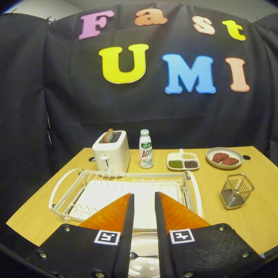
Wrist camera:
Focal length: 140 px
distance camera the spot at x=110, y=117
Roughly 882 millimeters from the viewpoint.
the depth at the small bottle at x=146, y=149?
It's roughly 596 millimeters from the lens.
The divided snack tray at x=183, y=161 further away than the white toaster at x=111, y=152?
Yep.
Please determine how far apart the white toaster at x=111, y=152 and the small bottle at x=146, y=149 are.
Around 150 millimeters.
